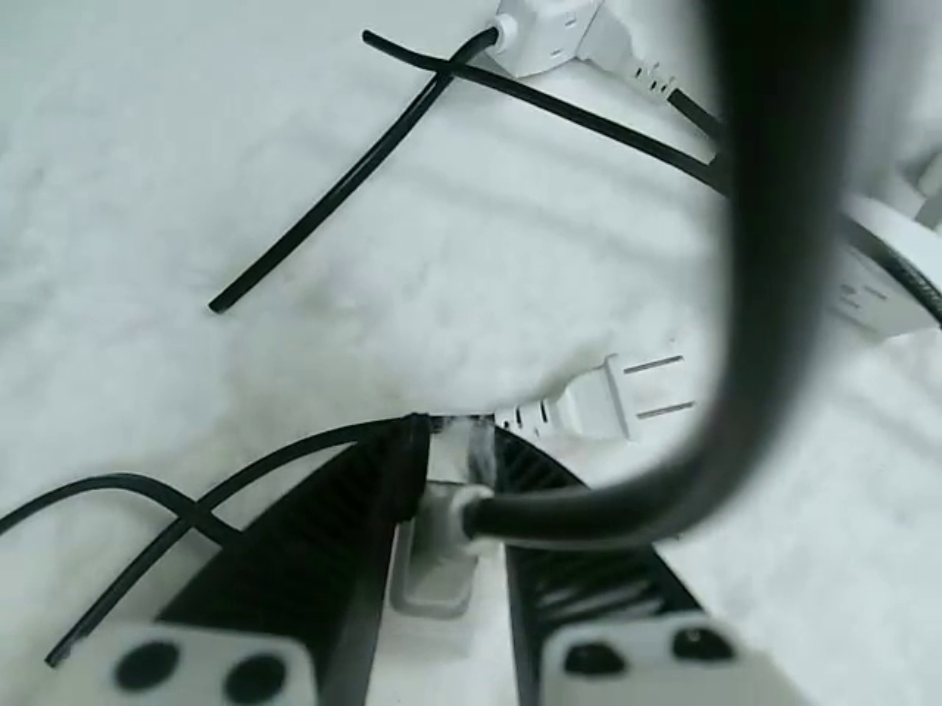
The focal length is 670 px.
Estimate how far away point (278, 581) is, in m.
0.088
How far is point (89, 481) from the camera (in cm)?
18.3
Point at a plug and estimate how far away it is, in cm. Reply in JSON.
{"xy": [623, 396], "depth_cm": 18.0}
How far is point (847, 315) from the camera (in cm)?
20.2
